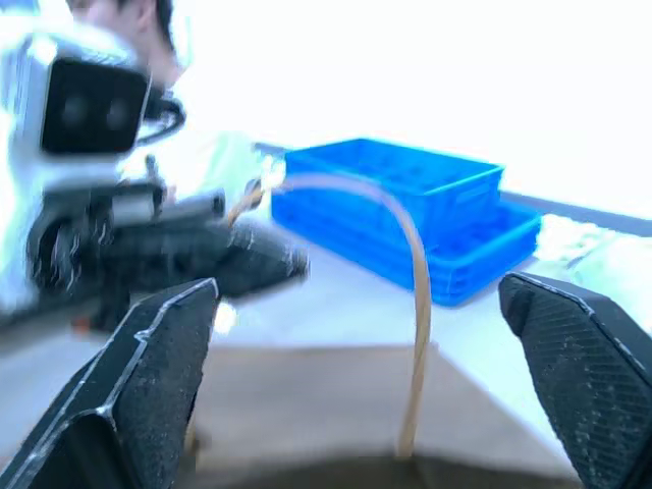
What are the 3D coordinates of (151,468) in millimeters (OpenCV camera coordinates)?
(-28, 37, 66)

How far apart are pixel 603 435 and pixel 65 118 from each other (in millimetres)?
177

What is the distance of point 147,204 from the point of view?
0.163 metres

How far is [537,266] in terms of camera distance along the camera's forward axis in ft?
1.719

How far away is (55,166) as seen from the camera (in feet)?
0.487

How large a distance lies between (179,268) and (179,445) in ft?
0.238

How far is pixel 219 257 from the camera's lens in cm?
13.2

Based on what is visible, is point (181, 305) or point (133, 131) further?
point (133, 131)

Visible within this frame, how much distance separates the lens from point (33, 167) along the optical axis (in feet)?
0.475

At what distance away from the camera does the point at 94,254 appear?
0.473ft

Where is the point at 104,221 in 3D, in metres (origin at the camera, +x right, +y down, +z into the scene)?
(-0.081, -0.009, 0.149)

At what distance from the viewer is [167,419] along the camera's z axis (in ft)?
0.235

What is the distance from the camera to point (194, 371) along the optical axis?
0.283 feet

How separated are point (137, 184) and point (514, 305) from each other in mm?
139

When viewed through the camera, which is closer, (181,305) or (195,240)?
(181,305)

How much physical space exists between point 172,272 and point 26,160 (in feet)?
0.223

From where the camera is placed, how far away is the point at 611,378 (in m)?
0.064

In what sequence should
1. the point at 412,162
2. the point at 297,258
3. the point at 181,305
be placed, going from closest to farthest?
the point at 181,305 → the point at 297,258 → the point at 412,162

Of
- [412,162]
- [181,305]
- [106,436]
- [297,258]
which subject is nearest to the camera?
[106,436]

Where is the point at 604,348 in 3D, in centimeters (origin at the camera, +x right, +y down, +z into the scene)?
(4.7, 1.7, 6.6)

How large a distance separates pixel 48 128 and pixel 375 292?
0.367 m

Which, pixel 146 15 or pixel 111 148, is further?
pixel 146 15

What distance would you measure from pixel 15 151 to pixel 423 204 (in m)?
0.380
